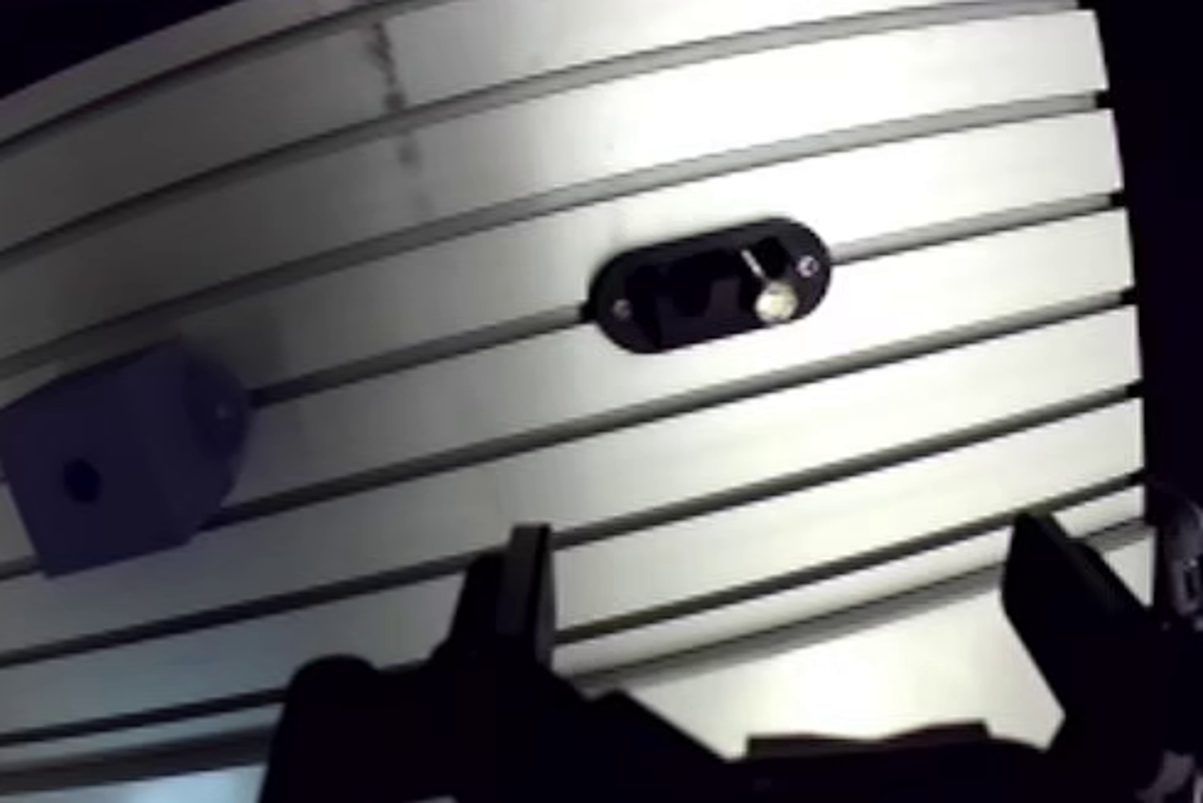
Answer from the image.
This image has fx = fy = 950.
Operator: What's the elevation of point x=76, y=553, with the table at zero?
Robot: 7.1 cm.
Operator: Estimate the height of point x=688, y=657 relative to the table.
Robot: 0.0 cm.
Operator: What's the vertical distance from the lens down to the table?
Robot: 40.3 cm.
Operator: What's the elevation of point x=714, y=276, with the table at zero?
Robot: 2.3 cm.
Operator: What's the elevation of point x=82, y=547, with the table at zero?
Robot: 7.1 cm.
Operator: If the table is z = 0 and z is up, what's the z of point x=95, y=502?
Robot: 7.0 cm.
